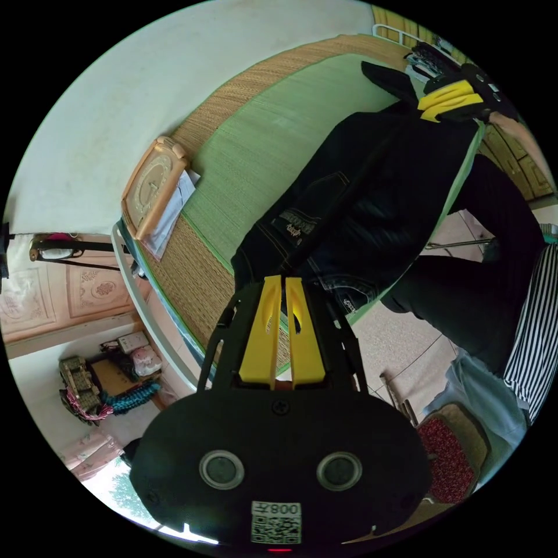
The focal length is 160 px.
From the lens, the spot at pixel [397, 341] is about 101.4 cm away.
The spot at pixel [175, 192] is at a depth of 52.3 cm.
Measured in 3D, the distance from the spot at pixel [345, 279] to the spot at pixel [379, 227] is 16.5 cm.
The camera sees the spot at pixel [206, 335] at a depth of 58.2 cm.
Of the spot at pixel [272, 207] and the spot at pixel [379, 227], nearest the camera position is the spot at pixel [379, 227].
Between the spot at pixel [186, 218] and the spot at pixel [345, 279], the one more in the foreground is the spot at pixel [345, 279].
